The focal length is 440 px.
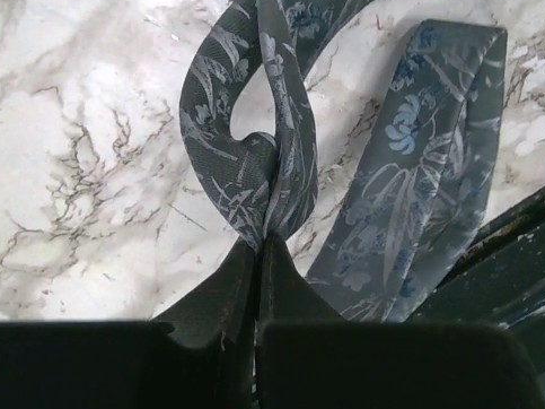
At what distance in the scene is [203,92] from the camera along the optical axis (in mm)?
145

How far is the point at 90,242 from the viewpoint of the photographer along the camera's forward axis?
0.32 metres

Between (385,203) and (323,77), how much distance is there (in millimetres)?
81

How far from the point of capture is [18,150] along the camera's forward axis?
0.28 metres

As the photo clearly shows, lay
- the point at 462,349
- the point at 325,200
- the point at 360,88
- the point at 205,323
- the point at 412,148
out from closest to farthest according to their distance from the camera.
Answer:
the point at 462,349 < the point at 205,323 < the point at 412,148 < the point at 360,88 < the point at 325,200

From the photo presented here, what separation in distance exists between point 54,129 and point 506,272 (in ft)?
1.04

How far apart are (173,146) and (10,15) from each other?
11.3cm

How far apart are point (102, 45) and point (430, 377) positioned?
0.857 ft

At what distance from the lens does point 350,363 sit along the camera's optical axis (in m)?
0.03

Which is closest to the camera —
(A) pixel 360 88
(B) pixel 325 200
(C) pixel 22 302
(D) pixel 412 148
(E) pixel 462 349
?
(E) pixel 462 349

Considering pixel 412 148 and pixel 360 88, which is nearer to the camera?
pixel 412 148

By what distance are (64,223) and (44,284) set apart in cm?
6.2

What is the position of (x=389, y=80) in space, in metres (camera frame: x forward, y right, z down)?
(0.247, 0.067, -0.070)

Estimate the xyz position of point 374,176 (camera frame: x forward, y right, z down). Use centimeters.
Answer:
(22.5, 5.2, -1.4)

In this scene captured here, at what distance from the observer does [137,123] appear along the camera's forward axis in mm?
269

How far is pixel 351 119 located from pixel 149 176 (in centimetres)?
13.3

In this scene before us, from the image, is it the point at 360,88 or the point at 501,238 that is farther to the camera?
the point at 501,238

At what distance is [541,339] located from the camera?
33.4 centimetres

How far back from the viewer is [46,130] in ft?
0.90

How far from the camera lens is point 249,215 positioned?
134 mm

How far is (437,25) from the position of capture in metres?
0.22

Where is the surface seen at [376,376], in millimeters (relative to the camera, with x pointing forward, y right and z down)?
(32, 7, 12)

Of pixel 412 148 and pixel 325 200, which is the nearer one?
pixel 412 148
